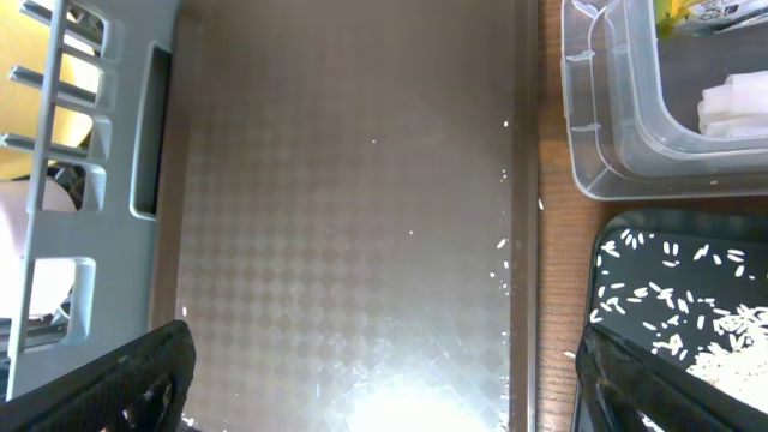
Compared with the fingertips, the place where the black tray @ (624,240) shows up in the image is higher.
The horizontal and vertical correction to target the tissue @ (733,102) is 174 millimetres right and 42 millimetres up.
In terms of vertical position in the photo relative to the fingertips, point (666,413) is further down.
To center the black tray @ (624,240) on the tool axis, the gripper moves 139 millimetres right and 35 millimetres down.
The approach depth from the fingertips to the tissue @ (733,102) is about 127 millimetres.
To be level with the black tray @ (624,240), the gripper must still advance 125 millimetres.
